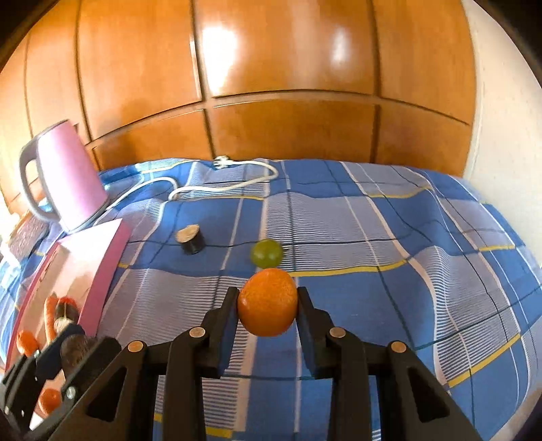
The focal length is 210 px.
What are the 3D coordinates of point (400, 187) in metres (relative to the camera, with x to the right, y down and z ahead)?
(0.264, -0.096, 0.339)

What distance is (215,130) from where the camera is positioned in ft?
1.401

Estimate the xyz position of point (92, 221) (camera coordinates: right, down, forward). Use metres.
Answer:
(-0.375, -0.034, 0.334)

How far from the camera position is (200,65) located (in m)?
0.322

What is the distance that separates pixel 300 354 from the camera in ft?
0.469

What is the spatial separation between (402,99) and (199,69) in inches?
18.62

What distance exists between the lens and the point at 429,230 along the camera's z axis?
21.4 cm

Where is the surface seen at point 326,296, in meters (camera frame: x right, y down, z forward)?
(0.057, 0.057, 0.188)

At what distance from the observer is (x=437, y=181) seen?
14.11 inches

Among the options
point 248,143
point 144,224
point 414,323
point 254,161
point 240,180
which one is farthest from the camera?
point 248,143

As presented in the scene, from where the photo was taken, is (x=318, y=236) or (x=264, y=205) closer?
(x=318, y=236)

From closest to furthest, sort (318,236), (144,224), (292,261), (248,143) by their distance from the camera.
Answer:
(292,261), (318,236), (144,224), (248,143)

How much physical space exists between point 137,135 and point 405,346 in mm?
609

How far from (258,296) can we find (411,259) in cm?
19.7

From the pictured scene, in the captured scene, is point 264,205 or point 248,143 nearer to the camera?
point 264,205

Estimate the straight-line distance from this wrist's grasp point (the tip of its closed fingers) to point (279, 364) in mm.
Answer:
62

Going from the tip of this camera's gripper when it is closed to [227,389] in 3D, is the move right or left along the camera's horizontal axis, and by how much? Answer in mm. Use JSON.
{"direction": "left", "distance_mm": 30}

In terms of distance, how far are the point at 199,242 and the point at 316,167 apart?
0.284 metres

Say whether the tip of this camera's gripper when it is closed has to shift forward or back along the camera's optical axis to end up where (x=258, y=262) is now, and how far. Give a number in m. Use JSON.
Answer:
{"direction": "forward", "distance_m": 0.084}

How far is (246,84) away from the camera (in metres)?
0.357

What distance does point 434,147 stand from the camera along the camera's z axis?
40.0cm

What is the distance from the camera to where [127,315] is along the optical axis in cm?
17.4

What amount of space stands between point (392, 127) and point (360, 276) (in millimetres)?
419

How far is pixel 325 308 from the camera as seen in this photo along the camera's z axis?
0.580 ft

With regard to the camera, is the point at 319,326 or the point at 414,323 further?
the point at 414,323

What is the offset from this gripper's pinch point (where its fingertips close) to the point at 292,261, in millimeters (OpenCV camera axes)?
(28, -9, 99)

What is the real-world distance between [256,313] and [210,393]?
0.290ft
